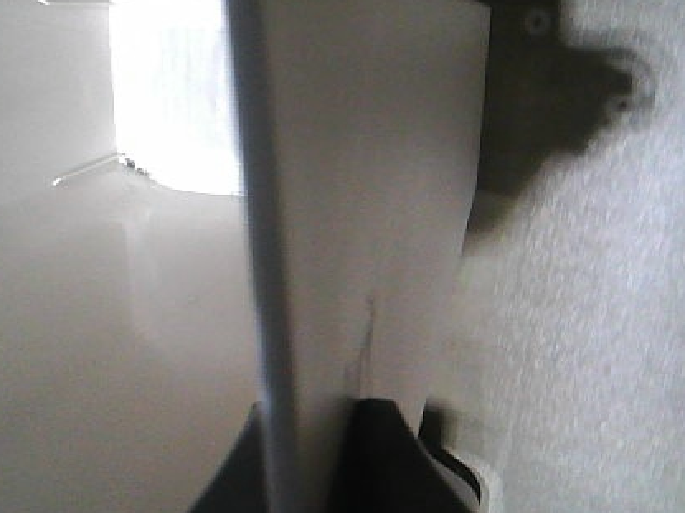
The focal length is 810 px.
the spot at (x=40, y=28) depth value	448 millimeters
camera depth of the spot at (x=12, y=216)	459 millimeters
the spot at (x=10, y=136) depth from viewpoint	440 millimeters
3D dist the spot at (x=40, y=28) to the spot at (x=555, y=482)	544 millimeters
est. distance the spot at (x=238, y=70) to the spot at (x=12, y=216)	413 millimeters
viewer distance to the spot at (x=45, y=376)	346 millimeters
the spot at (x=555, y=482) camera distance	715 millimeters
estimated depth of the spot at (x=382, y=494)	90 millimeters
